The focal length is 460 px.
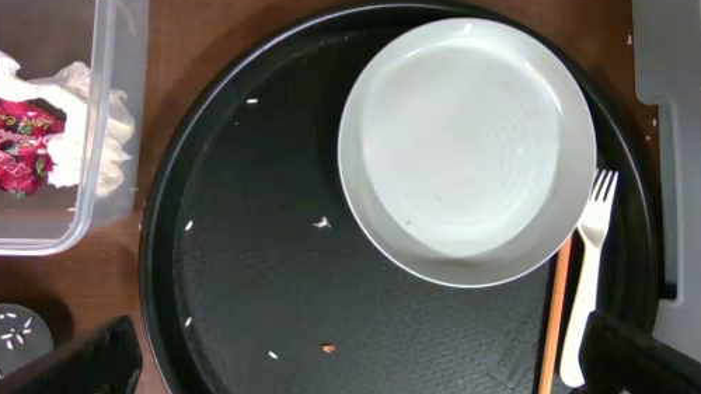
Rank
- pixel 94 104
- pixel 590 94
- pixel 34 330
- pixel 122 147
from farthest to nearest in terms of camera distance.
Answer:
1. pixel 590 94
2. pixel 34 330
3. pixel 122 147
4. pixel 94 104

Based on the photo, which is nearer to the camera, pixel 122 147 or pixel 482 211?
pixel 122 147

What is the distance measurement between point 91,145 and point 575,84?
0.31m

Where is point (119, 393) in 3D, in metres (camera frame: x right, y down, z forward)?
(-0.045, 0.038, 0.091)

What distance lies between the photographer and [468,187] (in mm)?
330

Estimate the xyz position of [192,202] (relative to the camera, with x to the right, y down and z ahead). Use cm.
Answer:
(-10.6, 0.4, 30.9)

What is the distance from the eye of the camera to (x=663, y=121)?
332mm

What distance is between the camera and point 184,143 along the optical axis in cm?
29.5

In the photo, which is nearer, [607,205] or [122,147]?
[122,147]

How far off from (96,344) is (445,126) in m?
0.28

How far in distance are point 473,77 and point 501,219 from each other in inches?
4.19

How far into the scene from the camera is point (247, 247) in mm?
314

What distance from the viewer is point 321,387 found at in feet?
1.05

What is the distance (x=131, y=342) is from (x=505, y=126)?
0.30 m

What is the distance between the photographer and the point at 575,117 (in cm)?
32.6

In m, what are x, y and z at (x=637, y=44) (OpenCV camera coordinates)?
(0.228, -0.122, 0.348)

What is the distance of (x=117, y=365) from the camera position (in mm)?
90

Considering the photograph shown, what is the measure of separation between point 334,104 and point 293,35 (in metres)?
0.05

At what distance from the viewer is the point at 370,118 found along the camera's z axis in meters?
0.32

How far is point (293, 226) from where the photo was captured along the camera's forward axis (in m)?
0.32

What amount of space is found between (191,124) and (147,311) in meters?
0.12

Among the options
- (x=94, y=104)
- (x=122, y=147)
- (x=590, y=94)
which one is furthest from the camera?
(x=590, y=94)

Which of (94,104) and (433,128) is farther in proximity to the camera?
(433,128)
